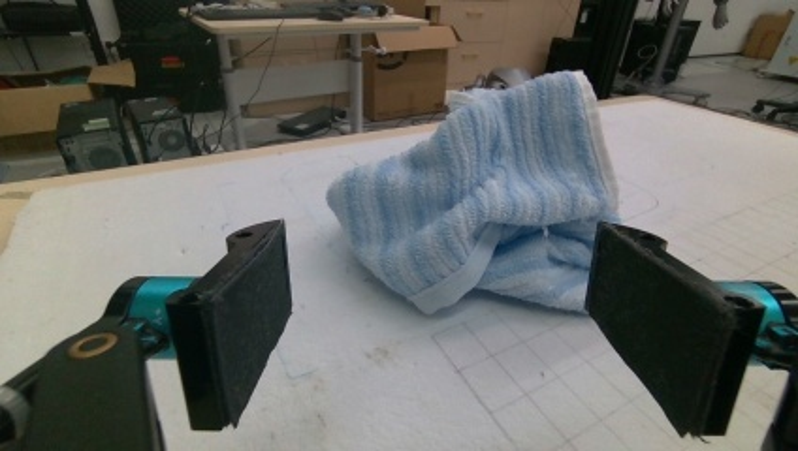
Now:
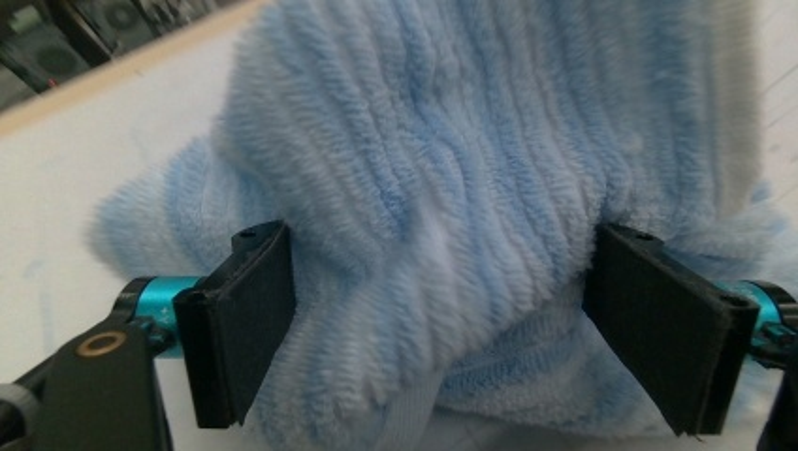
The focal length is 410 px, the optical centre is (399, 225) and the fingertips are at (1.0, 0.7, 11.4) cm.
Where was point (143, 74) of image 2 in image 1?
[282, 154]
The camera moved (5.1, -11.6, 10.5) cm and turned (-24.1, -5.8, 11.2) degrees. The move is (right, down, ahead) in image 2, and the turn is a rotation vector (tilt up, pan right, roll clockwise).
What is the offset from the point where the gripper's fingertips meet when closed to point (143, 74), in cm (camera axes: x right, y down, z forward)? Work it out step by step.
Match in image 1: (282, 154)
Lens distortion: small
With the camera's turn undone = (282, 154) rotated by (24.1, 5.8, -11.2) degrees = (279, -18)
Parallax in x = 279 - 143 = 136 px
Pixels from centre = 279 - 399 = -120 px
Depth = (focal length * move right - pixels from centre * move ahead) / parallax = (410 * 5.1 - (-120) * 10.5) / 136 = (2091 - (-1260)) / 136 = 3351 / 136 = 24.6 cm
Right of the camera ~ -15.5 cm
Down from the camera ~ -9.2 cm
Offset = (right, down, depth) - fingertips = (-15.5, -9.2, 24.6) - (1.0, 0.7, 11.4) = (-16.5, -9.9, 13.2) cm
Between the fingers? no
